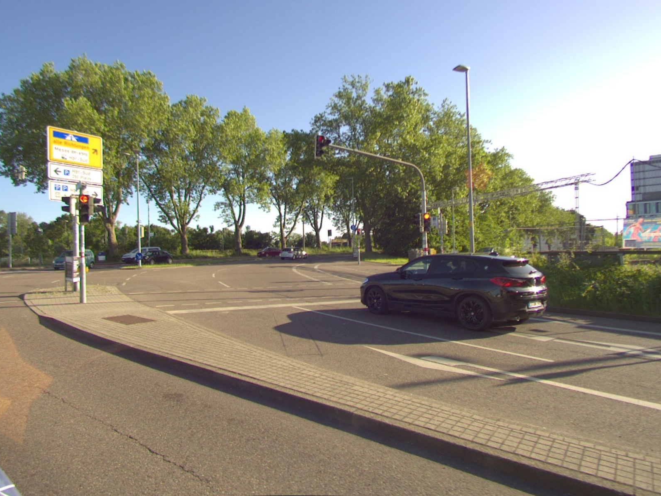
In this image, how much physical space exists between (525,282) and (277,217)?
69.0 meters

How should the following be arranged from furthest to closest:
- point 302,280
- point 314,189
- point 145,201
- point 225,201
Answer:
point 314,189
point 225,201
point 145,201
point 302,280

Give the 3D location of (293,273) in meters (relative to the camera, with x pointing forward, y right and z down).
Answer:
(26.54, -2.46, 1.61)

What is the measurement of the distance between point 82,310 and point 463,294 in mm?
9324

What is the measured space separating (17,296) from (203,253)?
2068 inches

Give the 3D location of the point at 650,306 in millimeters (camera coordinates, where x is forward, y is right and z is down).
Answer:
(10023, 7290, 1294)

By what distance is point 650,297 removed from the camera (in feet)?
32.6

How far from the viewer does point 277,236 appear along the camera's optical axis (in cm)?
7405

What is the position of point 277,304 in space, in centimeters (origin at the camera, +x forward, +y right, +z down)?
(1191, -156, 160)

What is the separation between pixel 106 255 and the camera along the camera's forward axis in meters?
49.7

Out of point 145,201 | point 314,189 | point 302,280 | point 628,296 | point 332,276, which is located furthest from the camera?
point 314,189

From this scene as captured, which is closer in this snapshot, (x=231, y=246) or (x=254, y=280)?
(x=254, y=280)

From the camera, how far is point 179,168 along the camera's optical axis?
4948 cm

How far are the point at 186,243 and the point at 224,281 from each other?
132ft

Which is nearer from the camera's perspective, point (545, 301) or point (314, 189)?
point (545, 301)

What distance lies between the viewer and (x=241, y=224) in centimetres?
6594

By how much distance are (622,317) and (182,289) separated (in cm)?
1399

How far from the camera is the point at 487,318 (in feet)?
26.8

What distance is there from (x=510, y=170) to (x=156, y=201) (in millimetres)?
60234

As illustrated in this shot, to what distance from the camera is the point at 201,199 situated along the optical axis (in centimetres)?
5764

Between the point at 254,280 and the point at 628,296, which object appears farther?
the point at 254,280

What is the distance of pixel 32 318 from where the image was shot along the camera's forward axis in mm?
8813

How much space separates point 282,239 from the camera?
73.1m
